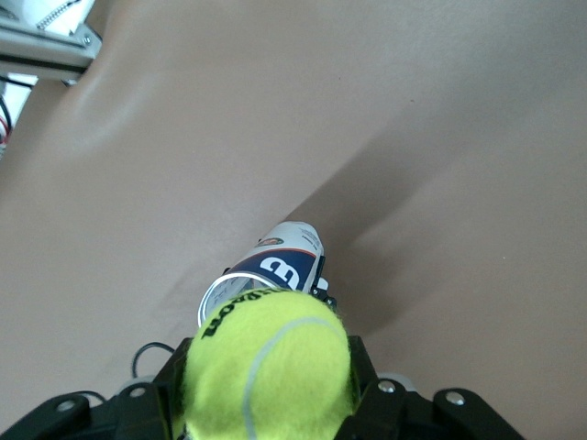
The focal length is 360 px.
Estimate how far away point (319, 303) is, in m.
0.149
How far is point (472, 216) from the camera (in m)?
0.402
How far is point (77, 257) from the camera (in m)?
0.526
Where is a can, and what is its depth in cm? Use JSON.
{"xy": [286, 260], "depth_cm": 28.7}
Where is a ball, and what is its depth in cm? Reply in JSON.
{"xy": [268, 371], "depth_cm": 12.1}
